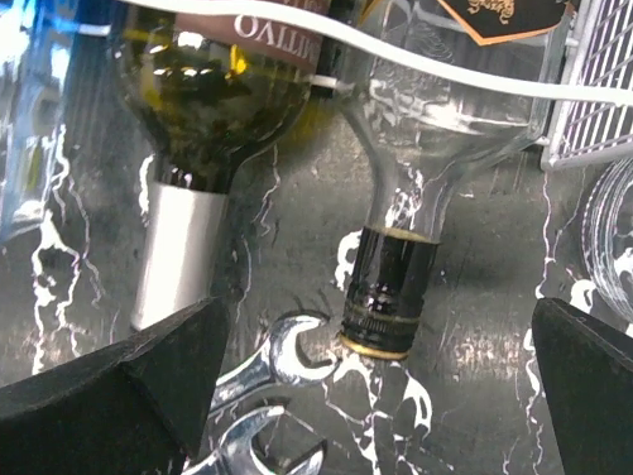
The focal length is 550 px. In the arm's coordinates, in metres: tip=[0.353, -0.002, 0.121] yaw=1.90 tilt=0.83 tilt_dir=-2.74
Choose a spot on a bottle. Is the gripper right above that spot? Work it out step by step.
Bottle: pixel (216, 72)
Going straight down, the gripper lands at: (390, 283)
Error right in the image ≈ -0.057 m
Error up in the image ≈ 0.073 m
Image right, in the arm's axes = (cos(yaw), sin(yaw)) = (cos(1.90), sin(1.90)) = (-0.323, 0.946)
Image up, in the arm's axes = (-sin(yaw), cos(yaw)) = (-0.946, -0.323)
Move = error right * image right + error up * image up = -0.057 * (-0.323, 0.946) + 0.073 * (-0.946, -0.323) = (-0.051, -0.078) m
New position = tip + move = (0.353, -0.002) + (-0.051, -0.078) = (0.302, -0.080) m
Length of the move = sqrt((-0.051)^2 + (-0.078)^2) = 0.093 m
Lined up (within 0.02 m)? 0.093 >= 0.02, so no
